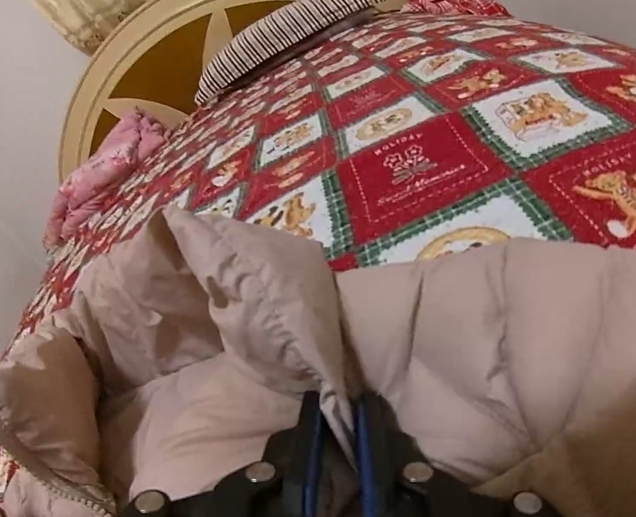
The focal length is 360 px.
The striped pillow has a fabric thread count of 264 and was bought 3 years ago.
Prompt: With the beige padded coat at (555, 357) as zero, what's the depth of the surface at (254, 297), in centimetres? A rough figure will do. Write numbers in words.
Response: four centimetres

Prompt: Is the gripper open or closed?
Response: The gripper is nearly closed, with its jaws close together at the fabric.

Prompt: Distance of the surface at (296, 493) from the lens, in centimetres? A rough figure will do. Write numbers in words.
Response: six centimetres

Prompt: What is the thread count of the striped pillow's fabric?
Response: 264 thread count

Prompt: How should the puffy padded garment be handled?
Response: Grip a fold gently, without snagging the zipper.

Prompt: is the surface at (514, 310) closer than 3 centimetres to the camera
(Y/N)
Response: N

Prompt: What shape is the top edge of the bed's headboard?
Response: The top edge of the headboard is a curved arch.

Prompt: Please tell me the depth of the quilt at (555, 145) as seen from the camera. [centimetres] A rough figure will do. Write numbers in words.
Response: sixteen centimetres

